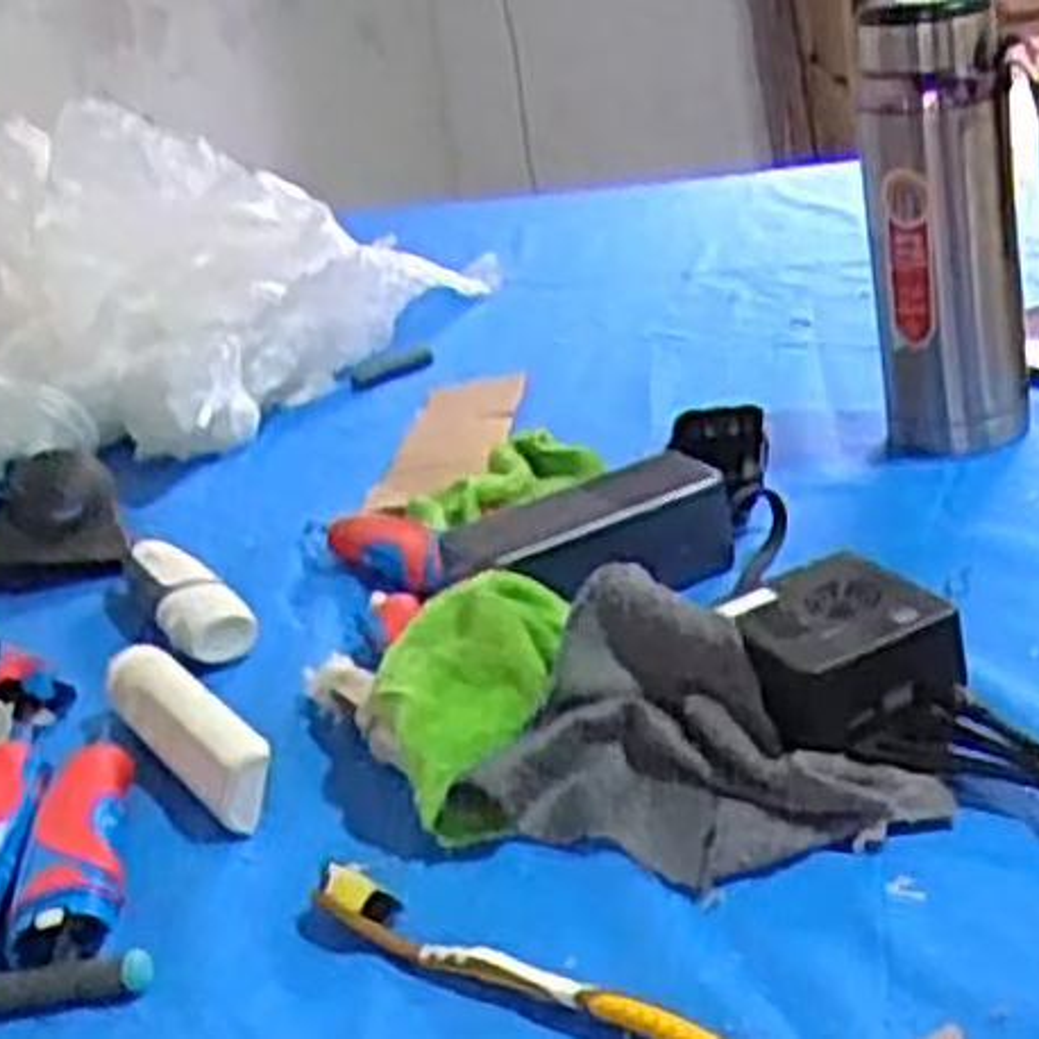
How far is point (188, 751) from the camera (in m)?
0.630
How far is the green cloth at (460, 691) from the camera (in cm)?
60.4
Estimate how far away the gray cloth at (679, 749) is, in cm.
56.9
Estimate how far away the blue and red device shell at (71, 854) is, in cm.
57.4
